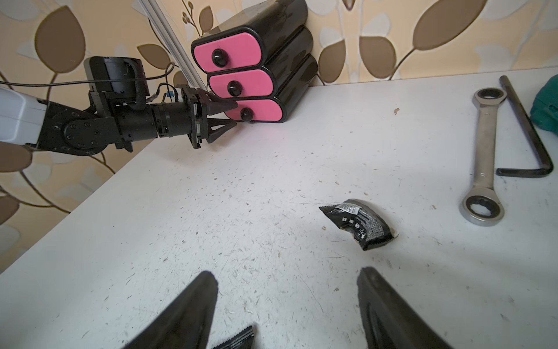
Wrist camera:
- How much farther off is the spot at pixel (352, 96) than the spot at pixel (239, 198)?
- My estimate is 8.9 cm.
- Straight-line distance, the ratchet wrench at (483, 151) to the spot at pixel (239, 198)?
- roughly 35.2 cm
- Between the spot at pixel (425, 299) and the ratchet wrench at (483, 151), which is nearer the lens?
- The spot at pixel (425, 299) is closest.
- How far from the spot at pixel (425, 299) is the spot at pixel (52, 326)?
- 50.2 cm or so.
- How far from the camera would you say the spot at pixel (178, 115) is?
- Roughly 35.5 cm from the viewpoint.
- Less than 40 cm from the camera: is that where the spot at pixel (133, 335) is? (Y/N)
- Y.
